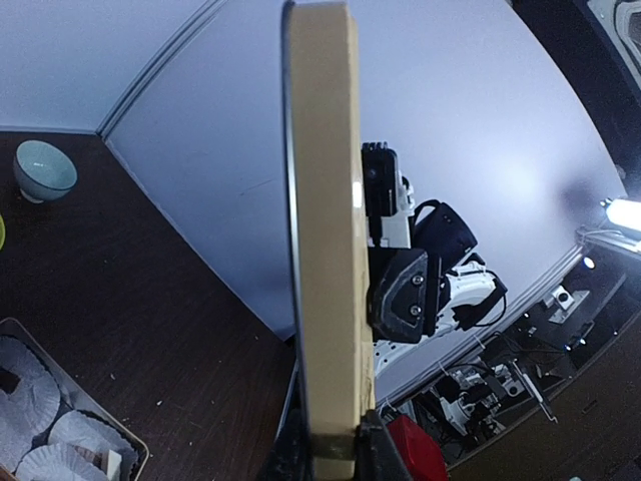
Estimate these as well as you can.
Between the spot at [615, 168] and the small pale bowl at [45, 168], what's the distance?
Answer:
123.1 centimeters.
From where this photo was taken, how far away is the edge-on lid at [326, 250]?
Answer:
5.9 centimeters.
Depth estimate for the small pale bowl at [45, 168], please.
Answer:
38.7 centimeters.
depth from camera for the spot at [535, 392]
Answer:
60.6 centimeters.
Could you estimate how far the spot at [549, 121] is from the camera?
Answer:
64.3 centimeters.
is the spot at [615, 168] behind the spot at [313, 443] depth-wise
Write 1 for yes and 0 for no.
Answer:
1
